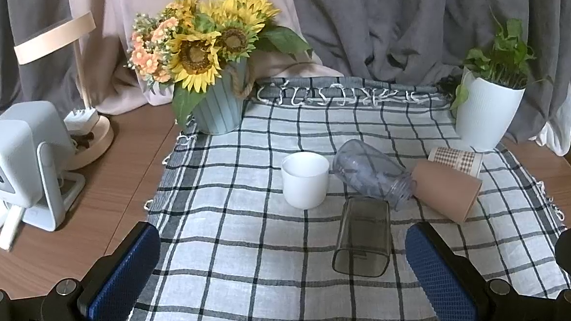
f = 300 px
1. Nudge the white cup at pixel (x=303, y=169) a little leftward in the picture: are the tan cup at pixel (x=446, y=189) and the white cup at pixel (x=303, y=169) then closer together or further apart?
further apart
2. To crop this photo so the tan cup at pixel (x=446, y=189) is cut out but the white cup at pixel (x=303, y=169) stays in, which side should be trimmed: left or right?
right
